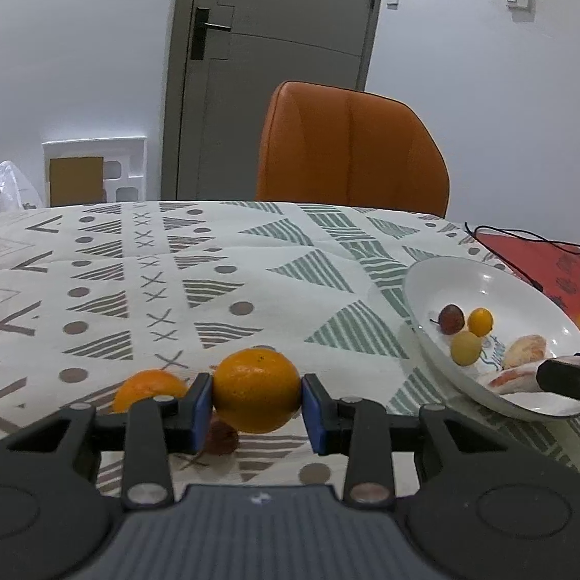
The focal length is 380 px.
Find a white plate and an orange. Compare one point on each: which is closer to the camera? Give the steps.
White plate: at (468, 284), depth ≈ 33.3 cm
Orange: at (256, 385), depth ≈ 13.4 cm
Depths: 13.4 < 33.3
Closer: orange
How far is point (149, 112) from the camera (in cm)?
139.3
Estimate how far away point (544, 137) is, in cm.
72.3
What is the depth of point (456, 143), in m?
1.057
